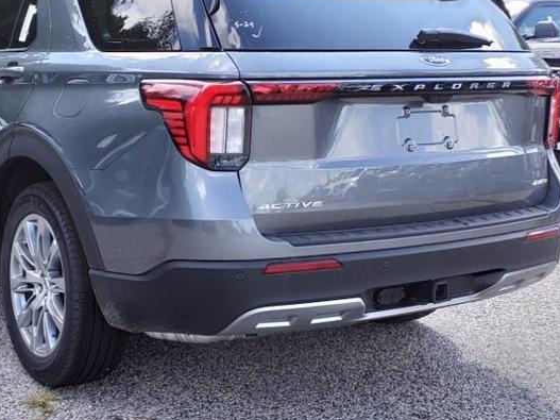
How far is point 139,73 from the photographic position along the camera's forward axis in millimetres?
3141

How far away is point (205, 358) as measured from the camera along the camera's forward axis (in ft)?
13.5

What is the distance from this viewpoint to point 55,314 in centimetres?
364

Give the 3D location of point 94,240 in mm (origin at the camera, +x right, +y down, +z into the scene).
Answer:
(-679, 113, 3263)

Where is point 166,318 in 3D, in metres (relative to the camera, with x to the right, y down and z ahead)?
(-0.39, 0.38, 3.12)

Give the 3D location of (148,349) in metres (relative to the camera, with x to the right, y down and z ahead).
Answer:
(-0.61, 0.65, 4.19)

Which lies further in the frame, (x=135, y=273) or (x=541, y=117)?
(x=541, y=117)

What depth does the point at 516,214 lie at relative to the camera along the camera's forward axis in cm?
371

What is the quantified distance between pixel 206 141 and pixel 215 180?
13 cm

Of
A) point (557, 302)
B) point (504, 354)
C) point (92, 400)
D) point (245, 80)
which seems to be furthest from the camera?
point (557, 302)

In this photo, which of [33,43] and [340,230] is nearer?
[340,230]

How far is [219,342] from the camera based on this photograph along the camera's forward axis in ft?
14.1

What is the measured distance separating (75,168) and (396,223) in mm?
1203

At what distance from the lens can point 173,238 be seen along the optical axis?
302 cm

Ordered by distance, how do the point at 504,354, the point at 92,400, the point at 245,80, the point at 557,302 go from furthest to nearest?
the point at 557,302
the point at 504,354
the point at 92,400
the point at 245,80

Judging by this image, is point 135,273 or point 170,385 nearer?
point 135,273

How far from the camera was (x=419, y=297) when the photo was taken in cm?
339

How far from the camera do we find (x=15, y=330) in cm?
389

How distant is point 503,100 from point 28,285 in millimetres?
2121

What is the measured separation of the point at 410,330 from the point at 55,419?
198cm

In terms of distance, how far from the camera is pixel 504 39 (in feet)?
12.8

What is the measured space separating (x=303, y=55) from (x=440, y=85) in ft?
1.92

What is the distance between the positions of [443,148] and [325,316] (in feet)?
2.68
